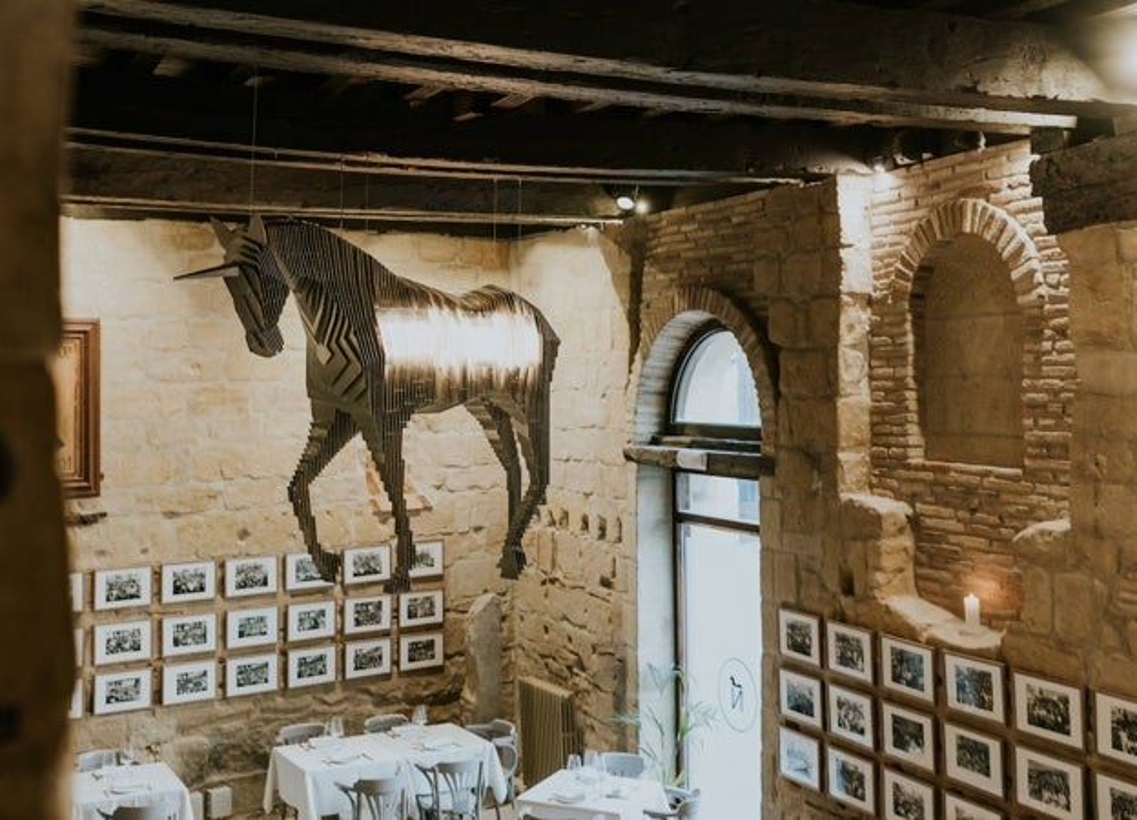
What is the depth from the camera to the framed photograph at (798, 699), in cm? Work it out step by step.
Edges: (780, 670), (819, 728)
True size across the line of sight: about 38.0 cm
Size in the image = sqrt((819 - 780)^2 + (728 - 670)^2) = 70 px
Focal length: about 1170 px
Distance = focal length * true size / size in the image = 1170 * 38.0 / 70 = 635.1 cm
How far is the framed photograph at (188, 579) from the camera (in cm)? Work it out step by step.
Edges: (161, 582), (216, 582)
True size across the line of sight: about 36.4 cm
Size in the image = 216 - 161 = 55 px
Distance = focal length * true size / size in the image = 1170 * 36.4 / 55 = 774.3 cm
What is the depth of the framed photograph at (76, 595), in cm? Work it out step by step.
Edges: (77, 571), (77, 613)
True size across the line of sight: about 26.7 cm
Size in the image = 613 - 571 = 42 px
Distance = focal length * true size / size in the image = 1170 * 26.7 / 42 = 743.8 cm
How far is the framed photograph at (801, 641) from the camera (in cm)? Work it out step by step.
Edges: (780, 609), (819, 667)
True size across the line of sight: about 37.8 cm
Size in the image = sqrt((819 - 780)^2 + (667 - 609)^2) = 70 px
Distance = focal length * true size / size in the image = 1170 * 37.8 / 70 = 631.8 cm
